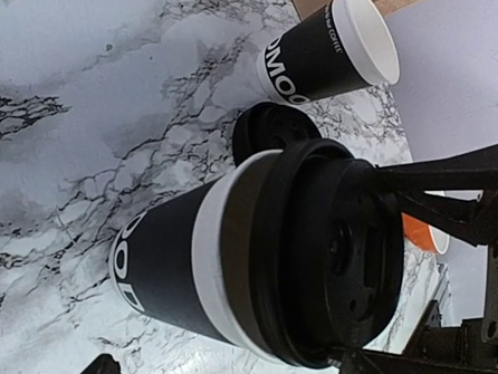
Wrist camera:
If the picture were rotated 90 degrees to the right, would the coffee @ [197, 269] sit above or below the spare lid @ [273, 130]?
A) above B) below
A)
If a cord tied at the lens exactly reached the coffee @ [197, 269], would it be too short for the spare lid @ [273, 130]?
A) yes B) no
A)
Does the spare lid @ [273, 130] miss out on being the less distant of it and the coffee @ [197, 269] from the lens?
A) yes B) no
A)
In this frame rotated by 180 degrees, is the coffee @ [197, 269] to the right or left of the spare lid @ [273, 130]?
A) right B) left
A)
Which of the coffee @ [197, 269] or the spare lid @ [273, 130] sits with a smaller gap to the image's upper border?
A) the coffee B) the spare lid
B)
